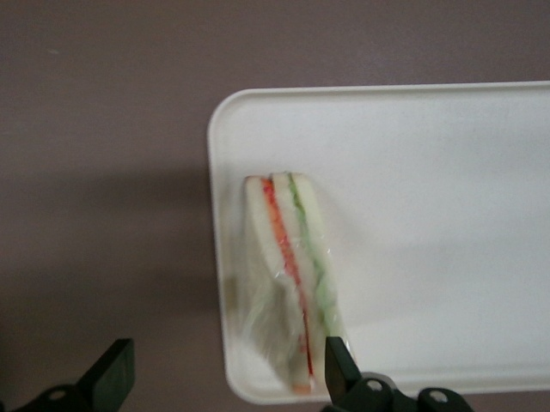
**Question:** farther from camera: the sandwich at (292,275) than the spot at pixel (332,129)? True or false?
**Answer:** False.

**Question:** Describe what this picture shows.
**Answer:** A wrapped triangular sandwich with red and green filling lies at the left side of a pale tray on a brownish surface, with black gripper fingers at the bottom edge.

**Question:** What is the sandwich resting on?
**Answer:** The sandwich is resting on a white tray.

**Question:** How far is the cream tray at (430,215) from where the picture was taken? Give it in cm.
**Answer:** 27.6 cm.

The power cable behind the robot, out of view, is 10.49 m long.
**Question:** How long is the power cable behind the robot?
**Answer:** 10.49 m

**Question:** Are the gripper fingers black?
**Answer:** Yes, the gripper fingers are black.

